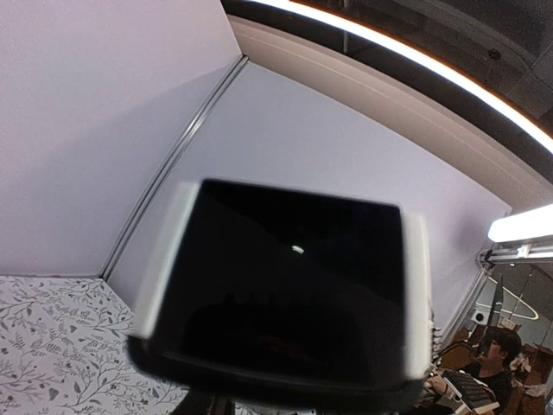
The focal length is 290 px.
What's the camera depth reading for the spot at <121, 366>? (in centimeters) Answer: around 56.1 centimetres
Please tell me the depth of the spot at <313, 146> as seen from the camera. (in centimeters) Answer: around 88.4 centimetres
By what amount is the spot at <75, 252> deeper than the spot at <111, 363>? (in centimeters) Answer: around 20.2 centimetres
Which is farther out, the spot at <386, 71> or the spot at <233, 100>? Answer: the spot at <386, 71>
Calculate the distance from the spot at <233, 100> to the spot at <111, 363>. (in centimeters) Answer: around 87.0 centimetres
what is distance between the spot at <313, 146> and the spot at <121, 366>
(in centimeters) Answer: around 80.4 centimetres
